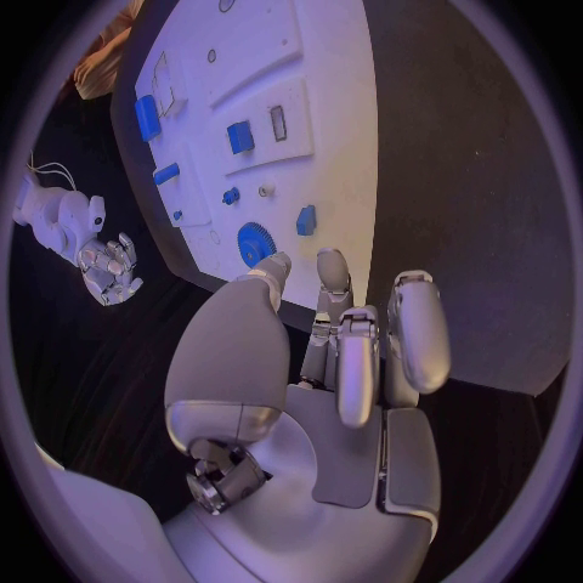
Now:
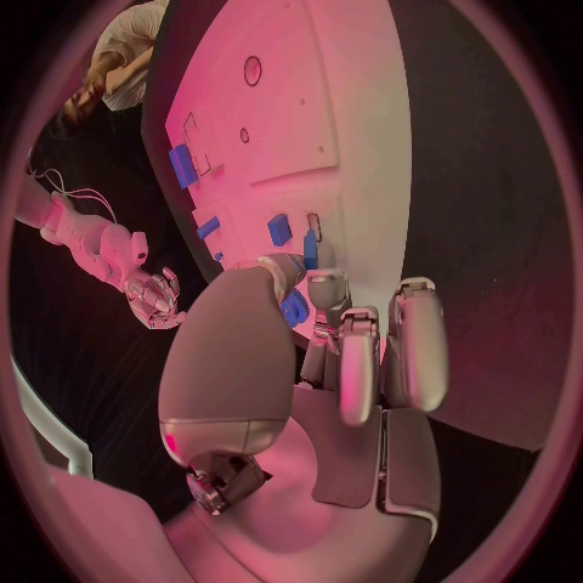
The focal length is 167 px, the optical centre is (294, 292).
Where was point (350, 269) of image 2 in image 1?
[320, 169]
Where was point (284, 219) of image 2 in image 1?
[246, 126]
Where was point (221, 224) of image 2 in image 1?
[181, 169]
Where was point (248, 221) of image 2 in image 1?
[208, 153]
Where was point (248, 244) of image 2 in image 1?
[208, 185]
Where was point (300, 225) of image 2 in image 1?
[263, 126]
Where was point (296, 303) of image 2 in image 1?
[261, 235]
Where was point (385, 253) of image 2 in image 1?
[358, 136]
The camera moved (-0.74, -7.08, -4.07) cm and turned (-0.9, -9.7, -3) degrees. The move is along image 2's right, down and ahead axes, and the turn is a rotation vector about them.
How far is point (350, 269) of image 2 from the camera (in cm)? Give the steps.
In image 1: (320, 169)
Lens distortion: too large to triangulate
Depth by eye ~ 16.9 cm
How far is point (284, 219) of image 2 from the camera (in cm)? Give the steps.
In image 1: (246, 126)
Lens distortion: too large to triangulate
Depth by eye ~ 16.8 cm
